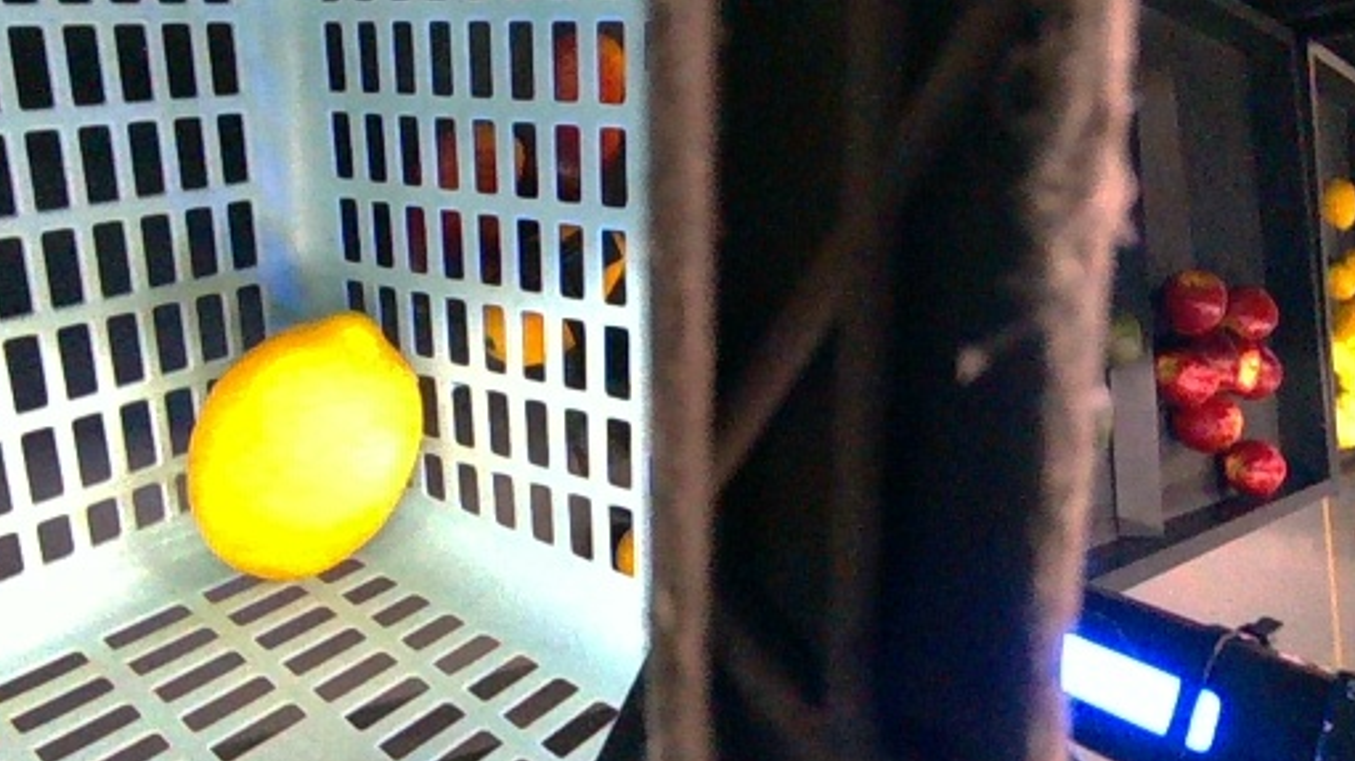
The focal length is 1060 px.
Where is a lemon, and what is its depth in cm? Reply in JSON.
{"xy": [303, 449], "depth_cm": 30.2}
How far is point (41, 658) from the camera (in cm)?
29.2
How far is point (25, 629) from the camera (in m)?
0.294
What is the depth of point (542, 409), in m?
0.309
